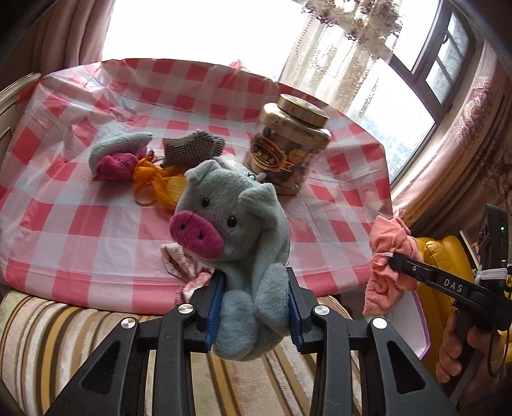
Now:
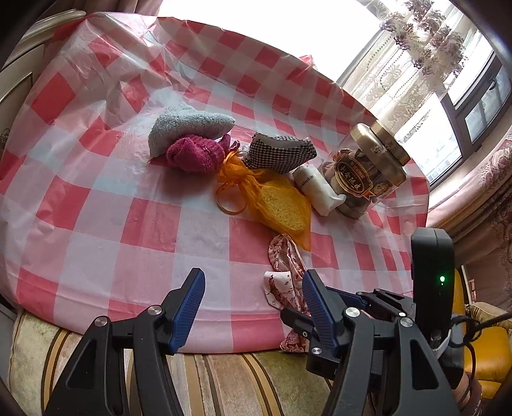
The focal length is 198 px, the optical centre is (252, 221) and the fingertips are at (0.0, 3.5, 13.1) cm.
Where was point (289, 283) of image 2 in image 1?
[179, 250]
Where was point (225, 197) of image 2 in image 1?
[143, 194]
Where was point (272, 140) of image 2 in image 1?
[176, 141]
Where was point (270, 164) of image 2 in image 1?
[178, 160]
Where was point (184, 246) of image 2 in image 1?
[107, 232]
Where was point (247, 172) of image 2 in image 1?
[155, 170]
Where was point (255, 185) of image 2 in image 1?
[160, 180]
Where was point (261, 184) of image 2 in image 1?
[166, 178]
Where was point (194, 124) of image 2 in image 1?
[117, 145]
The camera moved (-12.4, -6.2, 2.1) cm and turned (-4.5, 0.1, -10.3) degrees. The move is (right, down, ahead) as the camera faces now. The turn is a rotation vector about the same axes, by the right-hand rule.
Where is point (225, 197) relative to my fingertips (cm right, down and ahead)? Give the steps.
Match in image 1: (143, 194)
Lens distortion: too large to triangulate
Depth by eye ≈ 24.3 cm
Right of the camera = (x - centre x) · depth / focal length = (225 - 252) · 24.3 / 198 = -3.3 cm
Down from the camera = (y - centre y) · depth / focal length = (197 - 221) · 24.3 / 198 = -2.9 cm
Offset = (right, down, depth) - fingertips = (-3.3, -2.9, 24.3) - (0.0, 3.5, 13.1) = (-3.3, -6.4, 11.2) cm
Between the fingers? no
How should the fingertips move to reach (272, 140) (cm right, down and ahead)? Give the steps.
Match in image 1: (176, 141)
Lens distortion: too large to triangulate
Depth by eye ≈ 24.7 cm
Right of the camera ≈ 2.7 cm
Down from the camera ≈ -10.7 cm
Offset = (right, down, depth) - fingertips = (2.7, -10.7, 24.7) - (0.0, 3.5, 13.1) = (2.7, -14.2, 11.6) cm
Between the fingers? no
